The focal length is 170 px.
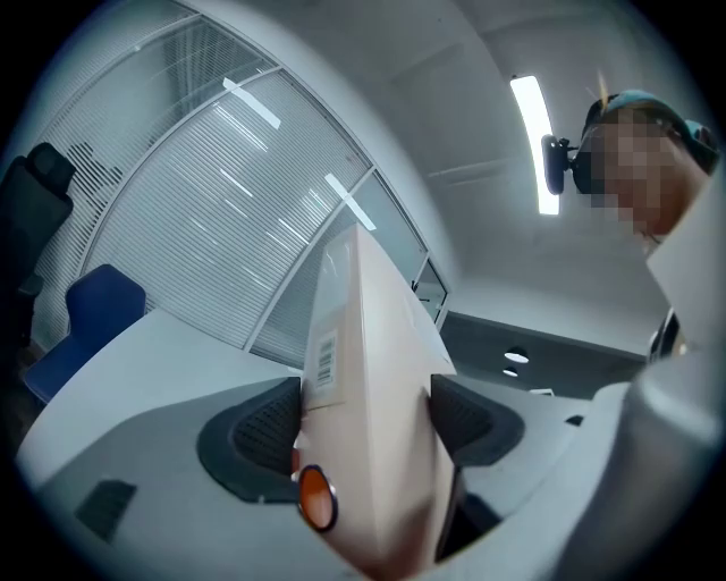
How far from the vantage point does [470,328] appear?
3.358m

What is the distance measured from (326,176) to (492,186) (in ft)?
6.564

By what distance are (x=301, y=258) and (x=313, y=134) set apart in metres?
0.847

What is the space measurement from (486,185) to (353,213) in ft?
5.984

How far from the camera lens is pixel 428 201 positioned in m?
1.705

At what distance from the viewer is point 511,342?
114.34 inches

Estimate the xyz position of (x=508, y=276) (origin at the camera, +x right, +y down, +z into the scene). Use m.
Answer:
(2.062, -0.188, 2.004)

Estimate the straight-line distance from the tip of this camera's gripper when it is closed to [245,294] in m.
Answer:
0.968

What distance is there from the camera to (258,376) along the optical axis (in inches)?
26.96

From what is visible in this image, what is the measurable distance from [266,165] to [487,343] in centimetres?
467.9

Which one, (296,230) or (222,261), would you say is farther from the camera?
(296,230)

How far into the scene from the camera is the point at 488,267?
2.273 m

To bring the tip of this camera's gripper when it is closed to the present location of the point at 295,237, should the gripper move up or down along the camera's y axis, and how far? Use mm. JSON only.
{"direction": "up", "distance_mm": 363}

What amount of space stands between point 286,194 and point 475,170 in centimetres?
209.6

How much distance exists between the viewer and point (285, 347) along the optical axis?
1005 millimetres

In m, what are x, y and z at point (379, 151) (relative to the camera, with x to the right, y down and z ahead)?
(0.133, -1.154, 1.200)

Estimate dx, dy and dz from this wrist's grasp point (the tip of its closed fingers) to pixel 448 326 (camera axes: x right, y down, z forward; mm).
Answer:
(1992, 811, 3628)

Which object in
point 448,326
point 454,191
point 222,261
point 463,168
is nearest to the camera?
point 222,261

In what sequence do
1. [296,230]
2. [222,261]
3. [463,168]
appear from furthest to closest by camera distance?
[463,168]
[296,230]
[222,261]

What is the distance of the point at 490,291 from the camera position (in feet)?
6.812

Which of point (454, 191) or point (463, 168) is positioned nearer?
point (463, 168)

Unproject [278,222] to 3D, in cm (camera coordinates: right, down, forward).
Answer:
(-48.4, -38.0, 88.1)

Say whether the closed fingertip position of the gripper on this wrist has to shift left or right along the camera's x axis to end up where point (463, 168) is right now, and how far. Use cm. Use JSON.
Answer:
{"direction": "right", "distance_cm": 104.0}

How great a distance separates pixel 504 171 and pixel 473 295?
1.644 meters

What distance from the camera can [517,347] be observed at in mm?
2527

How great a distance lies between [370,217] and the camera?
1276 mm

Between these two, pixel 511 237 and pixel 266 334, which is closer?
pixel 266 334
